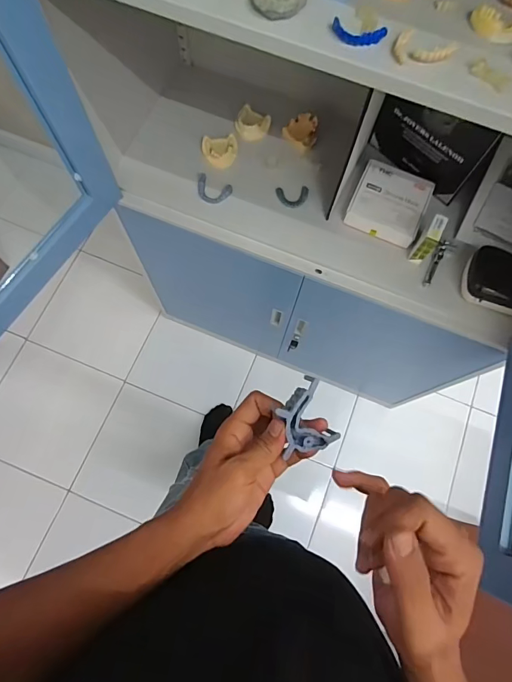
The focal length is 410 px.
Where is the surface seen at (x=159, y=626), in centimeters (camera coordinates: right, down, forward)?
(-9.8, 29.2, 41.6)

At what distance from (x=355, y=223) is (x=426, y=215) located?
138mm

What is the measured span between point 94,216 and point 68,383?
871mm

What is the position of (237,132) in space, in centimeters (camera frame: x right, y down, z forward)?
(-3.8, -43.7, 85.4)

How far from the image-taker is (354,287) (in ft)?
2.716

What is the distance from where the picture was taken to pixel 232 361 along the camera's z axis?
1.489 m

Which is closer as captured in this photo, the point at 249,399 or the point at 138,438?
the point at 249,399

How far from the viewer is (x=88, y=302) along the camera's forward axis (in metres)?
1.468

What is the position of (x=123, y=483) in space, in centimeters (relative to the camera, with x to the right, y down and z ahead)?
(-46.0, 49.7, 141.8)

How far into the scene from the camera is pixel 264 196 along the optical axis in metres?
0.823

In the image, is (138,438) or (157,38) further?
(138,438)

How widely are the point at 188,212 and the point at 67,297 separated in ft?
2.733

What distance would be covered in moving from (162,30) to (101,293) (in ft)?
2.839

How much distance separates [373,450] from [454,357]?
577 millimetres

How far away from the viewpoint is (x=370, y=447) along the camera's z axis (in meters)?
1.641

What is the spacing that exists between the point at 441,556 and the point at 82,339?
1.413m

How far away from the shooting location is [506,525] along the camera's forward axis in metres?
0.616

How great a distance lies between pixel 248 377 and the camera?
1.472 meters

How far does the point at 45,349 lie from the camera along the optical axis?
4.737 feet

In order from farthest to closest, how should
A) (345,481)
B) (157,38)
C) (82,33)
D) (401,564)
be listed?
(157,38), (82,33), (345,481), (401,564)

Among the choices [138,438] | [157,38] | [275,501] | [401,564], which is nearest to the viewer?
[401,564]

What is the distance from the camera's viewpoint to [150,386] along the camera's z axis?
1.471 meters

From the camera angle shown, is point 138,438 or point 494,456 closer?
point 494,456
